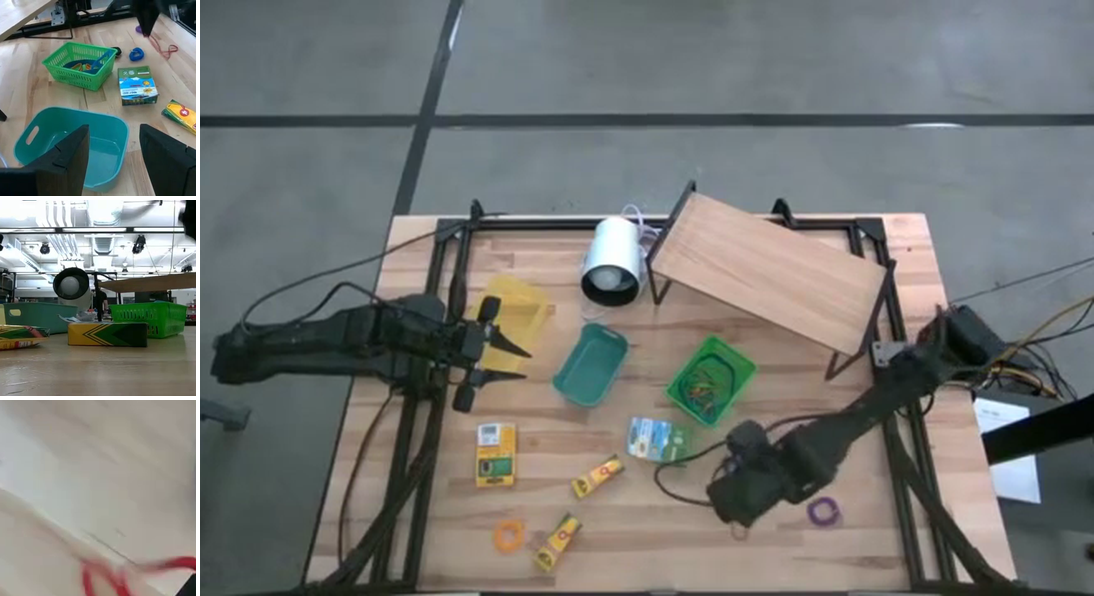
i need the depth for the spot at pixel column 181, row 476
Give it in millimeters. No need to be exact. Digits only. 160
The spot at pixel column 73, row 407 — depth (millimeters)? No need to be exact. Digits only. 173
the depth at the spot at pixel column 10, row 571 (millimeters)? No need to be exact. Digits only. 200
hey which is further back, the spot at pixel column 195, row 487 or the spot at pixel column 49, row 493 spot at pixel column 49, row 493
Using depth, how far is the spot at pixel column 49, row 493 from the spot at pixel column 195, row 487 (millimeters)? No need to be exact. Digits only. 67
